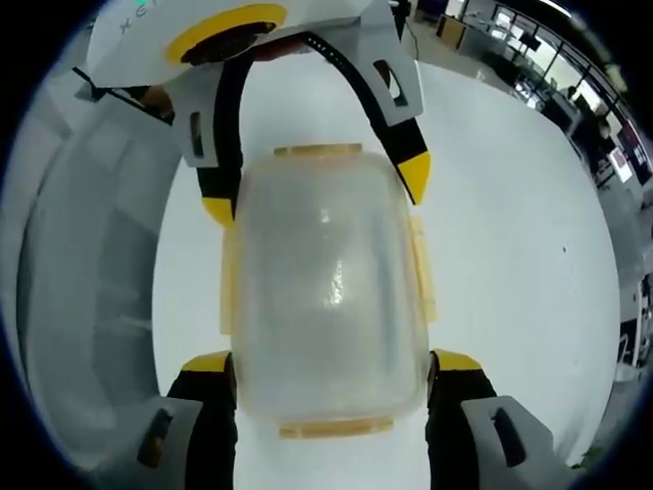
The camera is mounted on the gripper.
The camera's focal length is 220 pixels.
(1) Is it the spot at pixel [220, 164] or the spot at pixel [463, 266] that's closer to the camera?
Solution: spot at pixel [220, 164]
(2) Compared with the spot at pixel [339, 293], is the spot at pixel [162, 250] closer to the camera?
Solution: No
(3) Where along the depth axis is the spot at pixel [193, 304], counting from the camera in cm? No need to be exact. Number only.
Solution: 17
